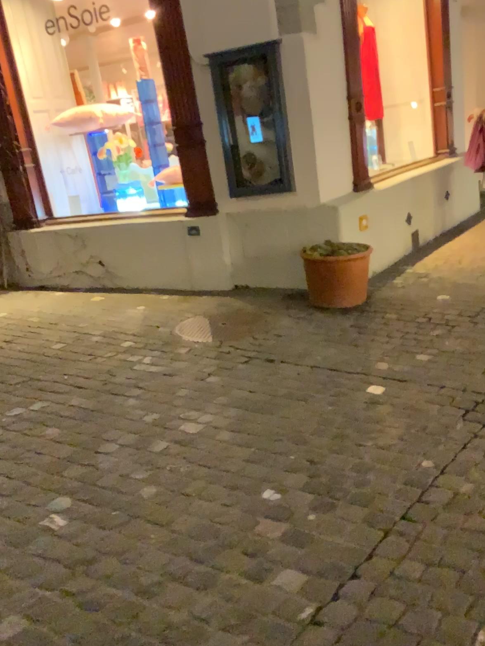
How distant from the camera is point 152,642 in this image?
5.86ft

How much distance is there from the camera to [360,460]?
263 centimetres

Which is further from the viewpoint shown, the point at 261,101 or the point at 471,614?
the point at 261,101

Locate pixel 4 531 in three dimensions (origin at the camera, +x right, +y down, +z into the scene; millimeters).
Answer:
(-879, 770, 2392)

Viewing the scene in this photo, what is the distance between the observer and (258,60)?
482 cm

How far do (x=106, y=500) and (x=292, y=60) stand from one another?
356cm

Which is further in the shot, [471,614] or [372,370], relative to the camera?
[372,370]

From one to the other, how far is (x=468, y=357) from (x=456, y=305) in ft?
3.36

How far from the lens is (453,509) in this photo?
2.22 meters

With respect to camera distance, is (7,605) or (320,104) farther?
(320,104)

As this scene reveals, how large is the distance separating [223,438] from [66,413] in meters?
0.96

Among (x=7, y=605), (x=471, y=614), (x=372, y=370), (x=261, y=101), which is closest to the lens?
(x=471, y=614)

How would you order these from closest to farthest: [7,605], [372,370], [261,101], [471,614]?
[471,614] → [7,605] → [372,370] → [261,101]

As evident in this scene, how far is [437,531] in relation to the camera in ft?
6.94

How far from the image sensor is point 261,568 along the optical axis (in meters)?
2.04

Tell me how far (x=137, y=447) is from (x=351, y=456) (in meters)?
0.97

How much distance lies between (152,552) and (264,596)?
1.49 feet

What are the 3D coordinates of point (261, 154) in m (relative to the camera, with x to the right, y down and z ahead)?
(0.15, -1.30, 5.00)

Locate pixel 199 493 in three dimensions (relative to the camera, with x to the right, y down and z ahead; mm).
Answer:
(-168, 668, 2506)

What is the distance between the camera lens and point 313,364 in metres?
3.67

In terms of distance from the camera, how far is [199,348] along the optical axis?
4137 mm

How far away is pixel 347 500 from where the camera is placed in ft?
7.75

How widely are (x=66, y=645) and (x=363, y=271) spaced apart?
3.43m
